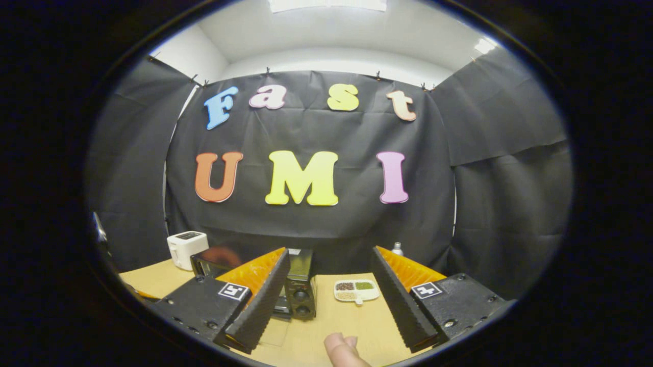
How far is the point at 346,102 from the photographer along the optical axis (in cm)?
88.0

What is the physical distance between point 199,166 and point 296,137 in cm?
60.4

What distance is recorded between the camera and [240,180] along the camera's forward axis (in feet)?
2.516

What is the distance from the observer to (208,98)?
2.557ft

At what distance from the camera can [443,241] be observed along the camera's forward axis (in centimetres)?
77.8

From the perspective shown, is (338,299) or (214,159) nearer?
(338,299)

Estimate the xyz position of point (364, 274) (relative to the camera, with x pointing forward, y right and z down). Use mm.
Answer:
(650, 173, 469)

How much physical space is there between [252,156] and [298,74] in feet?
2.438

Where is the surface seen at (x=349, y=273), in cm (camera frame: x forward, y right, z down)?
(75.1, 11.5, 52.6)

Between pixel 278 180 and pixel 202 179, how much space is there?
0.464m

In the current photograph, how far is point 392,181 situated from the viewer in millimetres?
821

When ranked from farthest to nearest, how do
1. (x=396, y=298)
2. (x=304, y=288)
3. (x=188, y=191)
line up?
(x=188, y=191)
(x=304, y=288)
(x=396, y=298)

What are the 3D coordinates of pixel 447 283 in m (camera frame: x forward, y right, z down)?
(0.060, 0.071, 0.065)

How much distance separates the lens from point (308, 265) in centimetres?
39.7

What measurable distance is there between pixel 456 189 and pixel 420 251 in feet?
1.591

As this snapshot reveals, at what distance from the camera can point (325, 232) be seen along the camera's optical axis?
0.775m

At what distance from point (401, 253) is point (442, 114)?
1074 millimetres

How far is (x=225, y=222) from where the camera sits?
0.731 meters

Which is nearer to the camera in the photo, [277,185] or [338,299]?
[338,299]

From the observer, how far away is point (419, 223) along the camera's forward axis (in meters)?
0.809

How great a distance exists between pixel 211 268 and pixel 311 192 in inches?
23.17

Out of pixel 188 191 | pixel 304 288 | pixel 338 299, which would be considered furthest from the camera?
pixel 188 191
